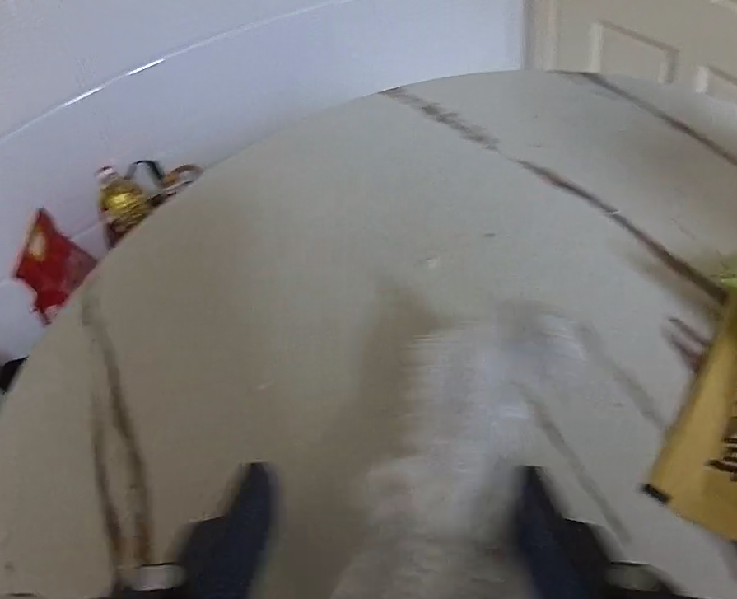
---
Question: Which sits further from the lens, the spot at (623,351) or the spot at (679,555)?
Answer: spot at (623,351)

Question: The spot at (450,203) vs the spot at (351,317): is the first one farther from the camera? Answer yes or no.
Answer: Yes

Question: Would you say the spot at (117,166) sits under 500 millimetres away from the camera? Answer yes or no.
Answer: No

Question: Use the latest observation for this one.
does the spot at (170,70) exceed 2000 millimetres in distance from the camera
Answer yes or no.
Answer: No

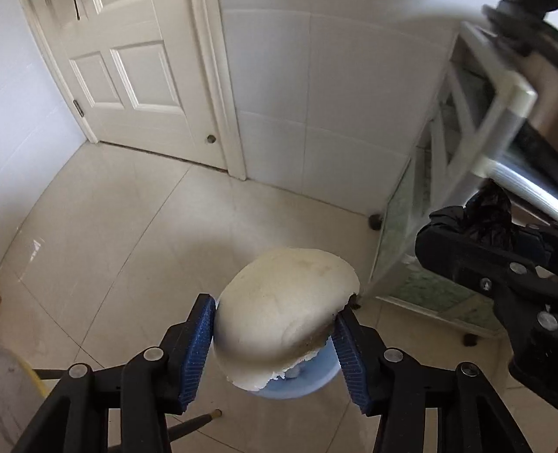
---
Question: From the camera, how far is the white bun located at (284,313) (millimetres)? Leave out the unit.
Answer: 113

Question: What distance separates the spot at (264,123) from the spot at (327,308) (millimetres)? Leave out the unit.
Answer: 694

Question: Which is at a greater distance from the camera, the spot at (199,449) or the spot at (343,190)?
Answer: spot at (343,190)

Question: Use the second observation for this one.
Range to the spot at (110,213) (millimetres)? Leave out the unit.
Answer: 924

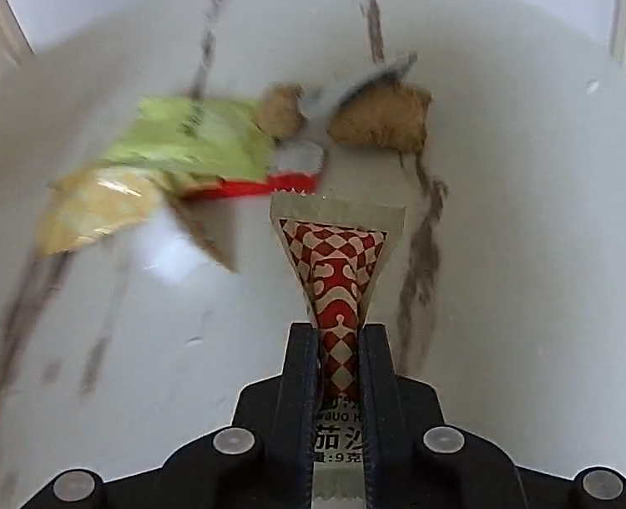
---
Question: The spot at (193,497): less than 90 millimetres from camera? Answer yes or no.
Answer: Yes

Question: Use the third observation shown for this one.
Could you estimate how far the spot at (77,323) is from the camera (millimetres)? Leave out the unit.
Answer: 201

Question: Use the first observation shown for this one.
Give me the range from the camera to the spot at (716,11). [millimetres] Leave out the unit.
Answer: 771

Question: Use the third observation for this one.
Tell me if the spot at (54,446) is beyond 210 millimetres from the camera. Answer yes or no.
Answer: No

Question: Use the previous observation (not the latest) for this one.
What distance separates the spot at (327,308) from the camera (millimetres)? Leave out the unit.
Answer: 116

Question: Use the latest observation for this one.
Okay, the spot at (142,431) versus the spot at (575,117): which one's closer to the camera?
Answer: spot at (142,431)

